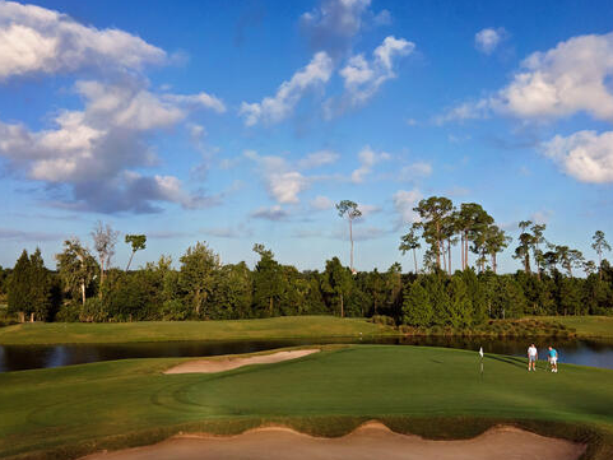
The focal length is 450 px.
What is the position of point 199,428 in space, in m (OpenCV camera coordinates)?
(-3.44, 6.44, 14.95)

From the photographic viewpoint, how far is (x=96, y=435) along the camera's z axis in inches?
573

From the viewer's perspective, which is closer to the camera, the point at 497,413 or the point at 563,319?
the point at 497,413

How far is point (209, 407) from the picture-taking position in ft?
59.3

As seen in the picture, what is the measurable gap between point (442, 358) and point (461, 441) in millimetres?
17428

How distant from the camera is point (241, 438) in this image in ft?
47.6

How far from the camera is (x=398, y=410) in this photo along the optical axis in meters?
16.3

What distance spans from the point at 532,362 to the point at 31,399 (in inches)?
1035

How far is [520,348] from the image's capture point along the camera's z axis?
55396 millimetres

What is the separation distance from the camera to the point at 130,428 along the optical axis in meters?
15.1

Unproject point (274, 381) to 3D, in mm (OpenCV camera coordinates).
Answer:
(-1614, 7821, 23585)

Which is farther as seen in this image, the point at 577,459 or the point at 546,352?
the point at 546,352

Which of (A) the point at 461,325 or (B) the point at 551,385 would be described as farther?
(A) the point at 461,325

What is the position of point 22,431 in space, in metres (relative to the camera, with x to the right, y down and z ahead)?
(-9.43, 6.71, 15.57)

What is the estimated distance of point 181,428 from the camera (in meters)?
14.9

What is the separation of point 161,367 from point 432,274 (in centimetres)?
5760

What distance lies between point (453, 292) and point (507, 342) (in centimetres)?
1243

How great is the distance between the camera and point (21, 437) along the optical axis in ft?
48.1

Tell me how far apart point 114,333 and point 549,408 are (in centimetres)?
6143

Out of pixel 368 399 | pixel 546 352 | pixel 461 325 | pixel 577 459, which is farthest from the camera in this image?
pixel 461 325

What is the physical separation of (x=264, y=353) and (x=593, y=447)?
28.0 metres

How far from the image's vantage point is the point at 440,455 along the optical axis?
13.0 meters

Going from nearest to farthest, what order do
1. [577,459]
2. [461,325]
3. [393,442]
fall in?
[577,459]
[393,442]
[461,325]
